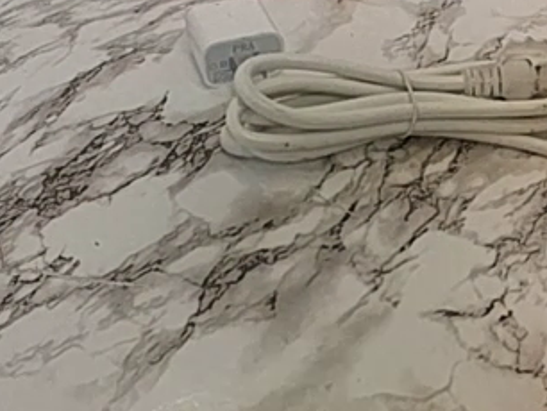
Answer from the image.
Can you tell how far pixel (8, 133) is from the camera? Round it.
around 29 cm
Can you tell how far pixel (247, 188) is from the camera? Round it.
around 25 cm
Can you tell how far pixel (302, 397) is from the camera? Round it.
around 19 cm
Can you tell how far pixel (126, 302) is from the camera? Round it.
around 22 cm
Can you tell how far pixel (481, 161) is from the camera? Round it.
around 26 cm
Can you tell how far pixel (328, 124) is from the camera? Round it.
around 25 cm
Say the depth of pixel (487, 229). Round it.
around 23 cm
